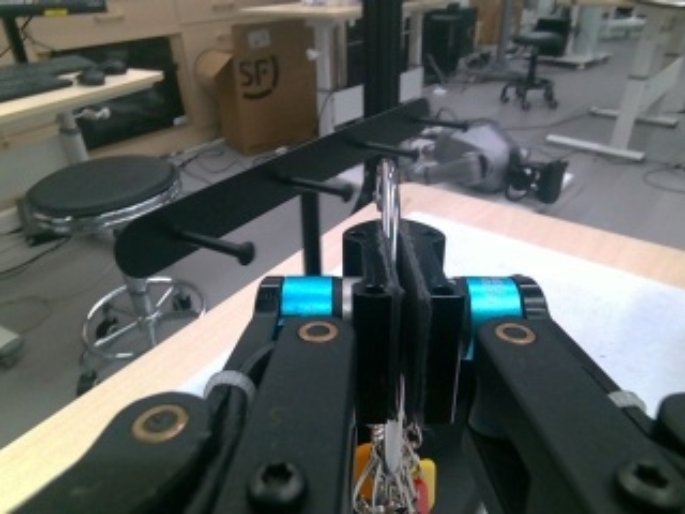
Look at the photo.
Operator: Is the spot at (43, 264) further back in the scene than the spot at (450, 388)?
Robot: Yes
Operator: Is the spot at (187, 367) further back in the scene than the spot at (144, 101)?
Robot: No
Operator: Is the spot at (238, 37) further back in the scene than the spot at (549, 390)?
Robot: Yes
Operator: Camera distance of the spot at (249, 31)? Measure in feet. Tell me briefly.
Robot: Relative to the camera, the spot at (249, 31) sits at a depth of 7.2 feet.
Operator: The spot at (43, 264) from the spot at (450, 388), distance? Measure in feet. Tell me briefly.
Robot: The distance of the spot at (43, 264) from the spot at (450, 388) is about 6.4 feet.
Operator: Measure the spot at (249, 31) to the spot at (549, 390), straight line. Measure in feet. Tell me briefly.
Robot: The distance separating the spot at (249, 31) and the spot at (549, 390) is roughly 8.1 feet.
